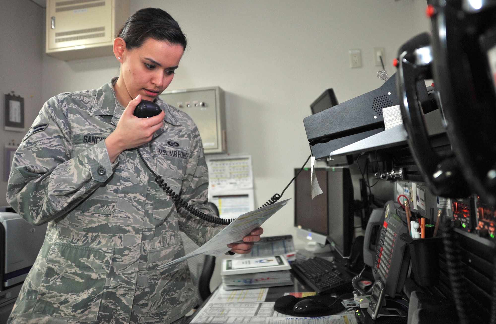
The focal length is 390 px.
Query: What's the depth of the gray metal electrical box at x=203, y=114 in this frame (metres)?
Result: 2.176 metres
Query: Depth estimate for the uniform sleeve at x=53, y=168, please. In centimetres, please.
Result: 108.1 centimetres
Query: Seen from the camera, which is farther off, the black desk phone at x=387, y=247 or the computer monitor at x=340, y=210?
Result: The computer monitor
